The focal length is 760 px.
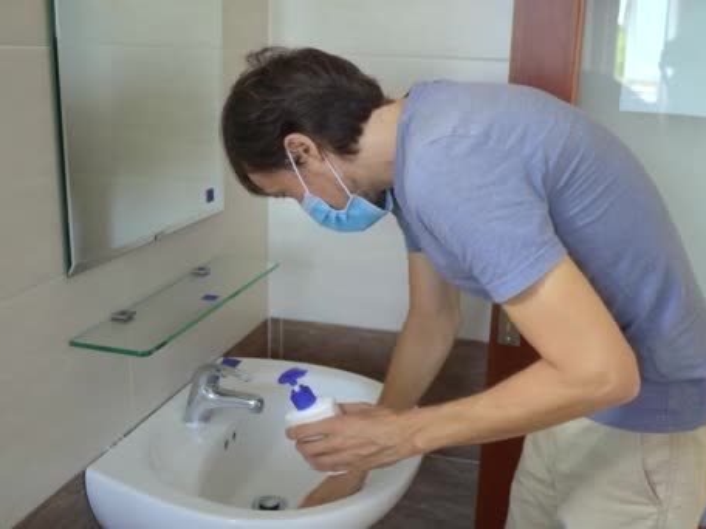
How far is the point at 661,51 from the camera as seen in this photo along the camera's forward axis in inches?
53.0

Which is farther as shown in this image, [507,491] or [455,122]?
[507,491]

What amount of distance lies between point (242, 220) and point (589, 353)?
3.09ft

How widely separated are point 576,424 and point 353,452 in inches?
13.7

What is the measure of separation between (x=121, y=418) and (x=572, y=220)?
2.49 ft

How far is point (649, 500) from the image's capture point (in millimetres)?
1006

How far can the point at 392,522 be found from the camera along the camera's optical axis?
155 cm

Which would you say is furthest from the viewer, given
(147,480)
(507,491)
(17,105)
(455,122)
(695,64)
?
(507,491)

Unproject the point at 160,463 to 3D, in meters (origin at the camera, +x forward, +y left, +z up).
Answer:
(1.18, 0.29, -0.30)

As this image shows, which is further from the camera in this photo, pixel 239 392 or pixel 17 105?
pixel 239 392

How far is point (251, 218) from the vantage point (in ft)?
5.19

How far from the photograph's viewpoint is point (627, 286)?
88 centimetres

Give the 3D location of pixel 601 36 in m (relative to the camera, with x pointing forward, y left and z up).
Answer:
(1.36, -0.45, 0.42)

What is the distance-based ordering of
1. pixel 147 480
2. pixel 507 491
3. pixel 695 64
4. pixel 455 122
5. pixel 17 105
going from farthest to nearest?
pixel 507 491
pixel 695 64
pixel 147 480
pixel 17 105
pixel 455 122

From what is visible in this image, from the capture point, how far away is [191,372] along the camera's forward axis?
4.59ft

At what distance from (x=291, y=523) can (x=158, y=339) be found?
12.9 inches

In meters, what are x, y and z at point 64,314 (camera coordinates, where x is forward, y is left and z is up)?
(1.04, 0.38, -0.07)

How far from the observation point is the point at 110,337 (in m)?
1.09

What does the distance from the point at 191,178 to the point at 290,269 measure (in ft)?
1.28

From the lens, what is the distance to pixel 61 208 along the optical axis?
101cm

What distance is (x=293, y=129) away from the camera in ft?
2.81

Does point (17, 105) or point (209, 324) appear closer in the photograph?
point (17, 105)

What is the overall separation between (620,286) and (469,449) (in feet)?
2.68
